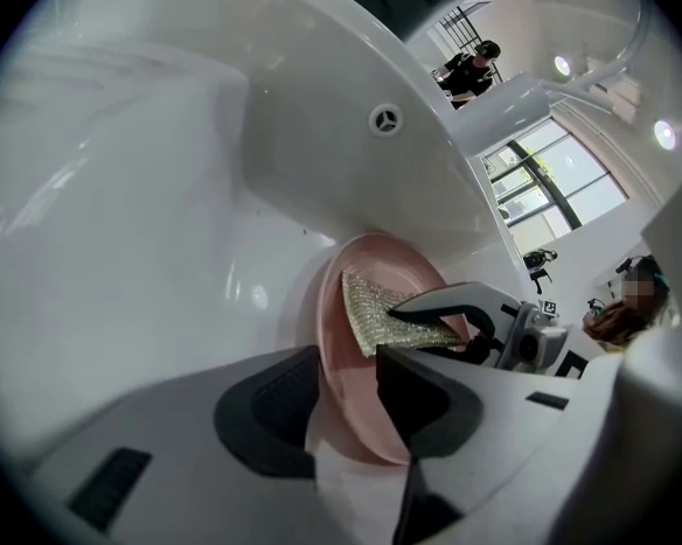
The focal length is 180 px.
Tell me the distance from the viewpoint to the point at 189,257.
[1] 26 mm
[2] 73 mm
[3] 15 mm
[4] 43 mm
[2] 73 mm
Tell me the distance from the viewpoint to the point at 266,256.
[1] 132 mm
[2] 68 mm
[1] 132 mm
Tell me the distance from the viewpoint to the point at 199,259.
[1] 20 mm
[2] 80 mm
[3] 40 mm
[2] 80 mm
Tell me the distance from the viewpoint to the point at 453,183.
[1] 264 mm
[2] 157 mm
[2] 157 mm
Tell me the distance from the viewpoint to the point at 272,246.
[1] 97 mm
[2] 195 mm
[3] 138 mm
[3] 138 mm
Tell me the distance from the viewpoint to the point at 409,226.
[1] 347 mm
[2] 126 mm
[3] 209 mm
[3] 209 mm
